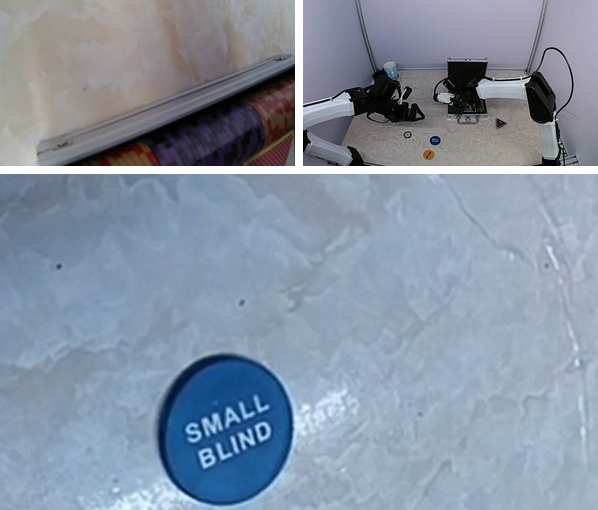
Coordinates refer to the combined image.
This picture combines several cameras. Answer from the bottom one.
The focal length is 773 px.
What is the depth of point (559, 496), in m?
0.334
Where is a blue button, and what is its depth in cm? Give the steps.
Position in the image: (228, 428)
Opposite edges: (225, 356), (225, 504)
Span in pixels = 504 − 356 = 148 px
Actual span ≈ 4.9 cm
Distance = focal length × actual span ÷ span in pixels = 773 × 4.9 ÷ 148 = 25.6 cm
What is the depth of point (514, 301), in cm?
32.0
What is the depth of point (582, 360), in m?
0.344
